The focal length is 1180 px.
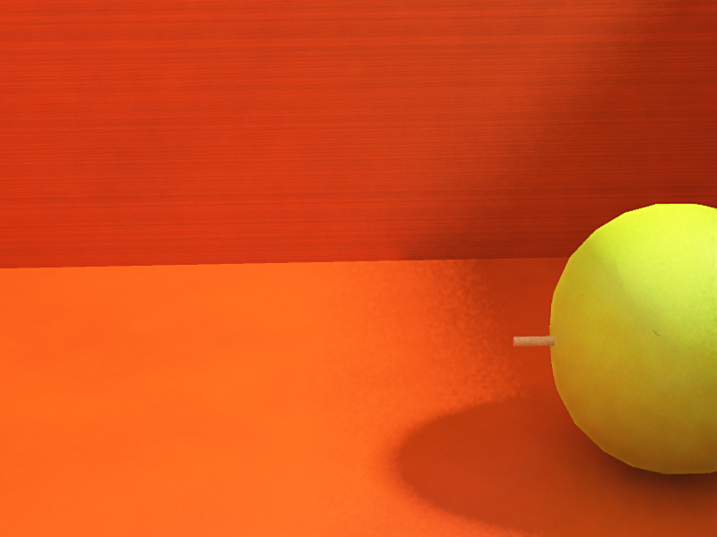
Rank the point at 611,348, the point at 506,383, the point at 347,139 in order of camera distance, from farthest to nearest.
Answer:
the point at 347,139 → the point at 506,383 → the point at 611,348

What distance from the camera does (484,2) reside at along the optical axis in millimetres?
416

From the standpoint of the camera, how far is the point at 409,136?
433mm

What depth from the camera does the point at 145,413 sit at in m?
0.34

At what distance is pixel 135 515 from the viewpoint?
11.39 inches

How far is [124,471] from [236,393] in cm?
5.0

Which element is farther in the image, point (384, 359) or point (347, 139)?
point (347, 139)

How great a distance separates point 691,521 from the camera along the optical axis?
28.5cm

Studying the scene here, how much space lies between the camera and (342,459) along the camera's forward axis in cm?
31.3

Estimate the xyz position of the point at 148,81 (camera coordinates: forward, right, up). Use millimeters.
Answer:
(422, -75, 67)

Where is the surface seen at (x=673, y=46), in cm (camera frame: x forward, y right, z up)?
(42.5, 11.3, 8.0)

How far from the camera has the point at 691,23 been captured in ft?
1.38

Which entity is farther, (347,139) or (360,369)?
(347,139)

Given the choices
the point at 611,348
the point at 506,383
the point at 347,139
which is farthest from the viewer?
the point at 347,139

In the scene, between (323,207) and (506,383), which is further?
(323,207)

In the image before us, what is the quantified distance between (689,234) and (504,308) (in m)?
0.13

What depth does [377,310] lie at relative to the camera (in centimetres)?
40.6

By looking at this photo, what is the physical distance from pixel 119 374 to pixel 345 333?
0.07 meters

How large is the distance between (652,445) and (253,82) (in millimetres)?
210

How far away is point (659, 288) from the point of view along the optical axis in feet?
0.89

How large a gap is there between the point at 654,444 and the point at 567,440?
44mm

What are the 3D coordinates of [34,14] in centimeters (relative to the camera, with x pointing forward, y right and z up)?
(41.2, -11.3, 8.9)

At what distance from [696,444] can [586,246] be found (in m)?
0.06
